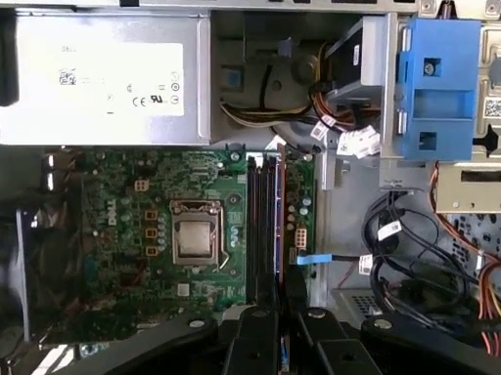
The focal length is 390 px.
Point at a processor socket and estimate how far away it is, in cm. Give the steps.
Pixel: (196, 218)
Edges: (196, 201), (200, 265)
Apparent size = √((200 − 196)² + (265 − 201)²) = 64 px
Actual size ≈ 6.5 cm
Distance from the camera = focal length × actual size / apparent size = 390 × 6.5 / 64 = 39.6 cm
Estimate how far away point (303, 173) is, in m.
0.386
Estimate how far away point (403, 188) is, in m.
0.347
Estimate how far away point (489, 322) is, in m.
0.269
